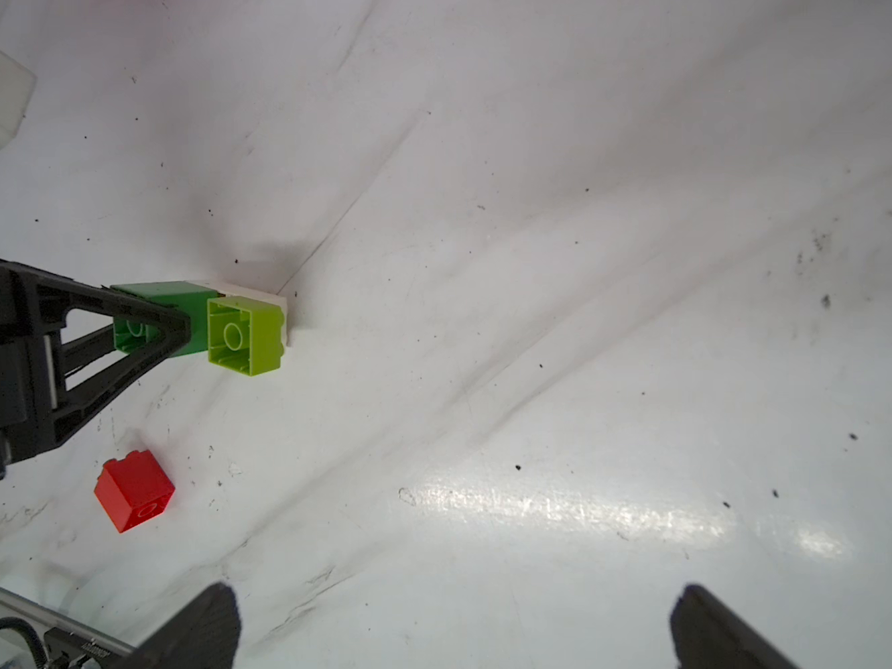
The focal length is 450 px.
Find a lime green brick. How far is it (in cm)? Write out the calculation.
Pixel: (246, 348)
Opposite edges: (208, 336), (281, 336)
Size in the image = 281 − 208 = 73 px
True size ≈ 3.8 cm
Depth = focal length × true size / size in the image = 450 × 3.8 / 73 = 23.4 cm
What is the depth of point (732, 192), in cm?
16.0
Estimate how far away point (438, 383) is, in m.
0.226
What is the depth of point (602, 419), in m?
0.194
